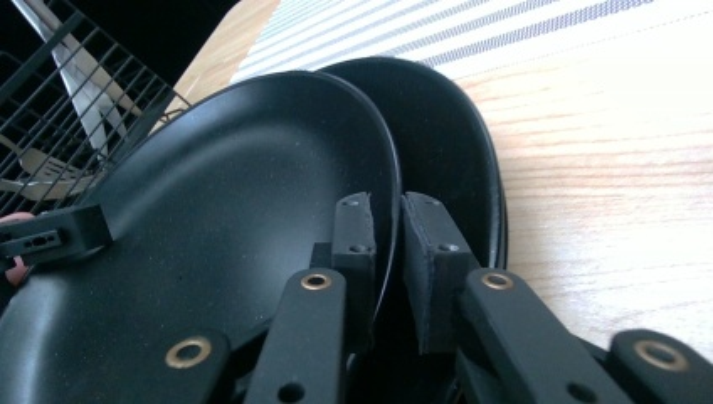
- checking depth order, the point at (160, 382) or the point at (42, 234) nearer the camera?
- The point at (160, 382)
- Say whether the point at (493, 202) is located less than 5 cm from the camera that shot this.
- Nope
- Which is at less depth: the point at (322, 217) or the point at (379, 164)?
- The point at (379, 164)
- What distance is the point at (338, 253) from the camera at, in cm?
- 7.5 cm
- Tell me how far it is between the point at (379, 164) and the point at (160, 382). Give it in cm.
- 9.7 cm
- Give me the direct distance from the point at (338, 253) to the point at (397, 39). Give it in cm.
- 21.4 cm
